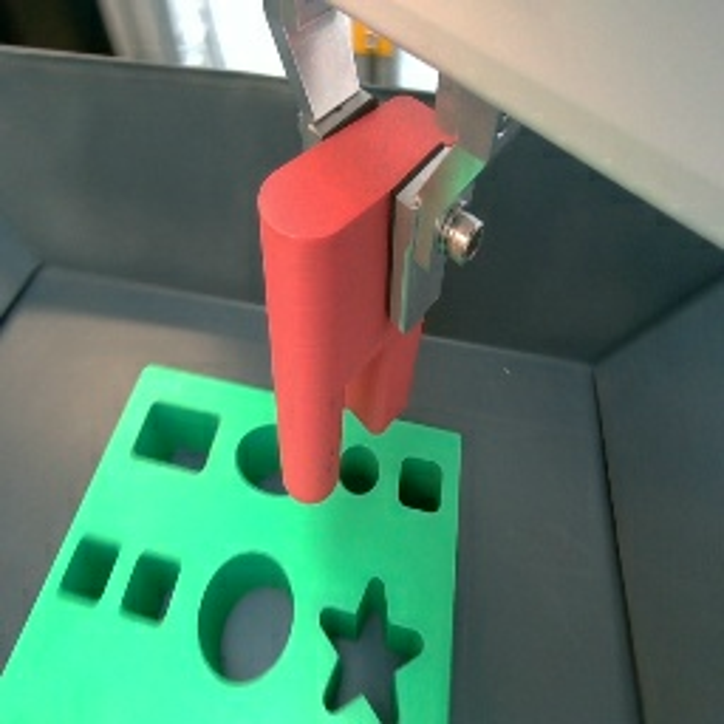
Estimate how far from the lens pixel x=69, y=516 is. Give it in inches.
12.6in
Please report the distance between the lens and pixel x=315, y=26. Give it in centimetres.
11.3cm
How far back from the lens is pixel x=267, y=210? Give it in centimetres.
10.4cm
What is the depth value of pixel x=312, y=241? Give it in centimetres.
10.0cm
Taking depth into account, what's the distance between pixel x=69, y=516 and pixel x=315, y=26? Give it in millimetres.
324mm
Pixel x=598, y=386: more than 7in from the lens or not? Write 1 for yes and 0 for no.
1
